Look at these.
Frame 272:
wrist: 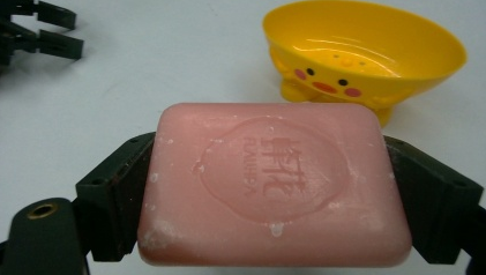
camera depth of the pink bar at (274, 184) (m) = 0.07
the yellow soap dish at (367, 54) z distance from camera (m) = 0.19
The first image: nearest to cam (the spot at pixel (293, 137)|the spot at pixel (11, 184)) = spot at pixel (293, 137)
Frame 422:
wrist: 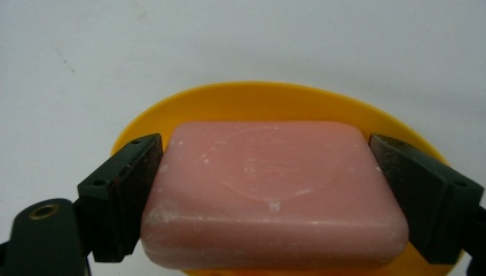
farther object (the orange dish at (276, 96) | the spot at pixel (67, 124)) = spot at pixel (67, 124)
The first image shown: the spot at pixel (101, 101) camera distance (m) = 0.24
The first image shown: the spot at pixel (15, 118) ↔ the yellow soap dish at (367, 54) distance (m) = 0.33
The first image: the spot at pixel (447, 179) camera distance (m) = 0.06
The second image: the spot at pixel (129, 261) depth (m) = 0.14
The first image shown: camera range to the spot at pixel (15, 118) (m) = 0.25
